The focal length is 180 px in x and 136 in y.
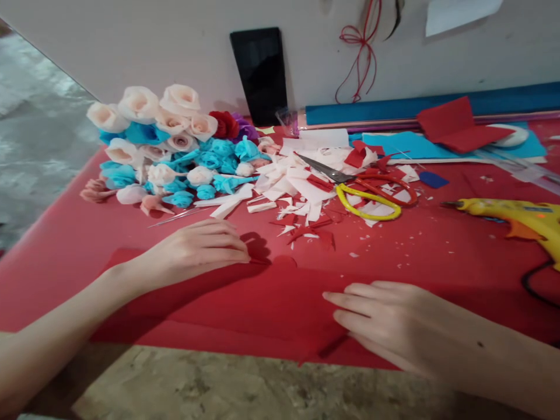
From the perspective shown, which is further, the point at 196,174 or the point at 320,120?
the point at 320,120

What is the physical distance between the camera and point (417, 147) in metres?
0.295

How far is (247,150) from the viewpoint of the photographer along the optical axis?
10.94 inches

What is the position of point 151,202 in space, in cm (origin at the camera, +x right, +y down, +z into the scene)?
(-19.4, -1.5, 28.3)

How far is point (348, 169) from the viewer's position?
28.6 cm

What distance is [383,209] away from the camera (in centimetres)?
25.2

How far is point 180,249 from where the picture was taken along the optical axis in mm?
165

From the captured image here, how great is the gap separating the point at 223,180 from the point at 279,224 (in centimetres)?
12.4

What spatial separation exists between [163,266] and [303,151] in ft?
0.981

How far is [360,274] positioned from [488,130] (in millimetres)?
351

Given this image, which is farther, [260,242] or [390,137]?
[390,137]

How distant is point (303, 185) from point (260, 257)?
14.6 centimetres

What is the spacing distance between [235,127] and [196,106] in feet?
0.237

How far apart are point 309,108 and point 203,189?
30.5 cm

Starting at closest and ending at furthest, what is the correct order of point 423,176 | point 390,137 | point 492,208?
point 492,208 < point 423,176 < point 390,137

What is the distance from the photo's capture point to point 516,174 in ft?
0.850

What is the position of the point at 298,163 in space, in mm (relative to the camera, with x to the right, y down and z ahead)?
(31, -102, 303)

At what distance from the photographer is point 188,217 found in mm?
284

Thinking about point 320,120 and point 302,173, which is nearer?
point 302,173

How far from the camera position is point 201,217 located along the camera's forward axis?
0.279 meters

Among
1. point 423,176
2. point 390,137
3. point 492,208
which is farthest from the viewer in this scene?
point 390,137

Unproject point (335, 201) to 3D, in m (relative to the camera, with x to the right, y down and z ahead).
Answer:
(0.082, -0.017, 0.269)

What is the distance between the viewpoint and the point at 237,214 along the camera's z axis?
279 mm
